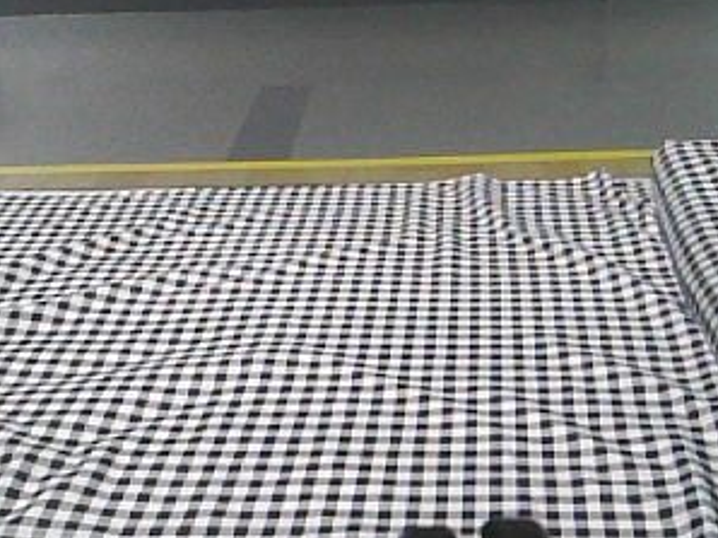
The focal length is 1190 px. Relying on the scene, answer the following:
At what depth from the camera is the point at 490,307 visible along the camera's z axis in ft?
3.830

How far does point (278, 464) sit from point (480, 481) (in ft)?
0.529

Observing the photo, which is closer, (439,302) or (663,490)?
(663,490)

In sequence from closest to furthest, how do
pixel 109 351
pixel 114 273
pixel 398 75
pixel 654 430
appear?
pixel 654 430 → pixel 109 351 → pixel 114 273 → pixel 398 75

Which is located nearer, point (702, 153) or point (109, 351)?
point (109, 351)

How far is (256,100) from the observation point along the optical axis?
3.684m

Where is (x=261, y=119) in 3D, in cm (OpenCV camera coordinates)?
(-27.8, -43.0, 350.3)

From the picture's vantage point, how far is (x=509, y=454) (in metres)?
0.932

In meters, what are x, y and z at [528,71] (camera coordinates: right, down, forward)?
(0.538, -0.625, 3.765)

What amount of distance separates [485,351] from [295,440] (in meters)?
0.210

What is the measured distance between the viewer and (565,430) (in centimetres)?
95.4

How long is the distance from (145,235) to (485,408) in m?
0.561

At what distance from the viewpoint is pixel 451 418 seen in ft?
3.230

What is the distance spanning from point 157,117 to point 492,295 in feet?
8.424

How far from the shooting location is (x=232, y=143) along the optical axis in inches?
130.56

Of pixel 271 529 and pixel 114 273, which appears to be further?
pixel 114 273

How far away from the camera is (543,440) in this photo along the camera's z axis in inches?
37.23

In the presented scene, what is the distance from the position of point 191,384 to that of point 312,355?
112mm

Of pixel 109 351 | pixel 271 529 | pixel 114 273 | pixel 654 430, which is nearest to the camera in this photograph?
pixel 271 529

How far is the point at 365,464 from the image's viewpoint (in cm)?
93.4

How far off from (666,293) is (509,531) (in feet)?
3.579

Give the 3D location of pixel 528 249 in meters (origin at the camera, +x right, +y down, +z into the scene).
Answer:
(0.185, -0.021, 1.287)

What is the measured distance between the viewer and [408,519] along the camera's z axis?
2.841 ft
